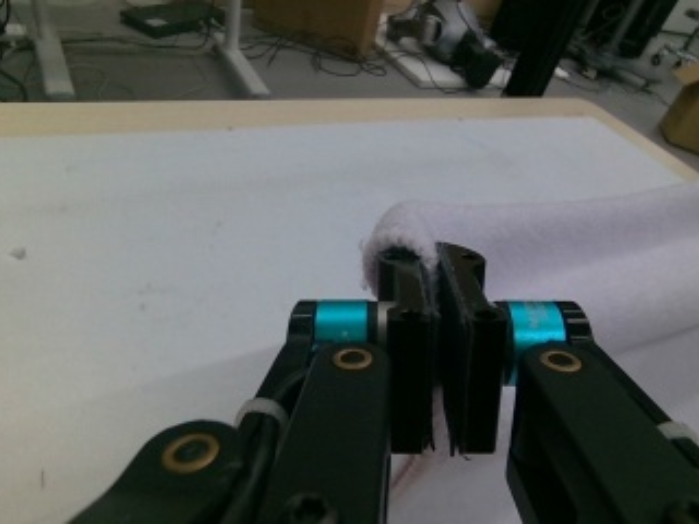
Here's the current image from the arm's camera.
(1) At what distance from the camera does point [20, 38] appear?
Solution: Roughly 1583 mm
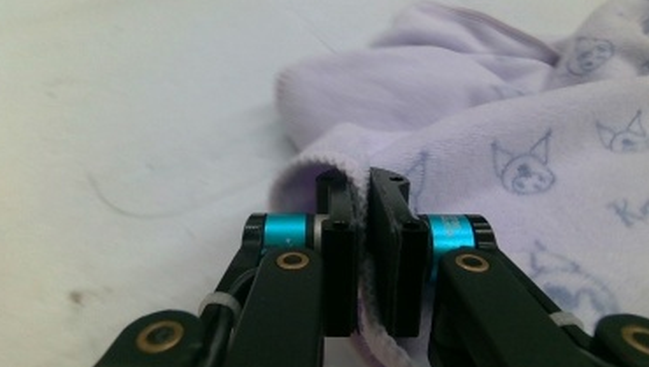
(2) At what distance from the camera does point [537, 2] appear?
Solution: Roughly 303 mm
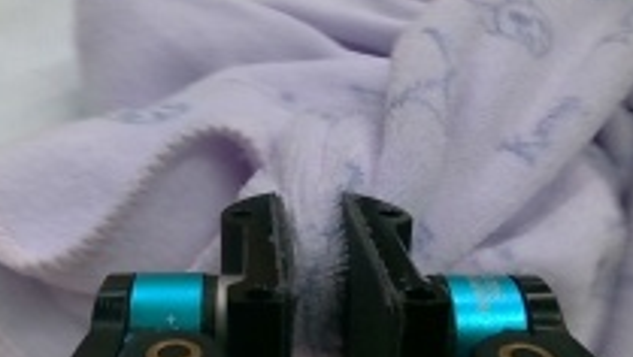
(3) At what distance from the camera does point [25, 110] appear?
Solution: Roughly 234 mm
